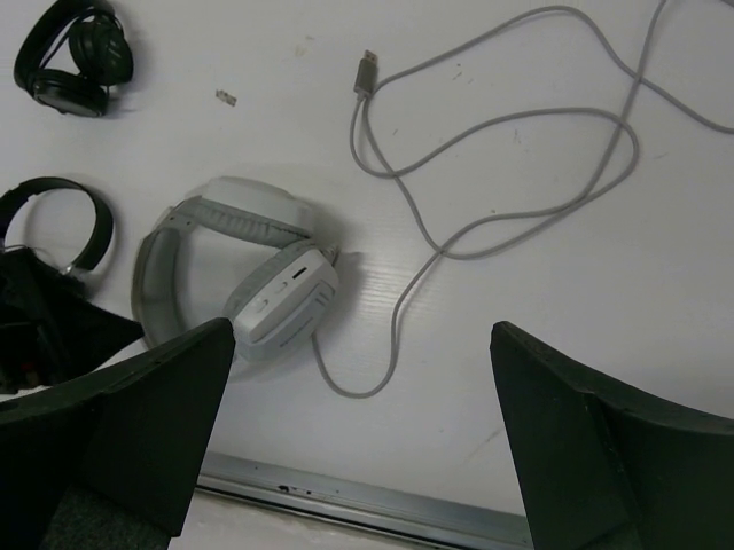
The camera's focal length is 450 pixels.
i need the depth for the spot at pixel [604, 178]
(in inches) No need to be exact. Around 16 inches.
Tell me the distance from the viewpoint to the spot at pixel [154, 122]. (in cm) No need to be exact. Around 53 centimeters.
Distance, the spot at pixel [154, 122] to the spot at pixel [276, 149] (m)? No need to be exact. Around 0.17 meters.
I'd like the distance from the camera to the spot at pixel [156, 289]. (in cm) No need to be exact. Around 47 centimeters.
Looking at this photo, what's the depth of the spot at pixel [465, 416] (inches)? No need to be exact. Around 16 inches.
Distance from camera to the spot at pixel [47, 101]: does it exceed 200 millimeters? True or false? True.
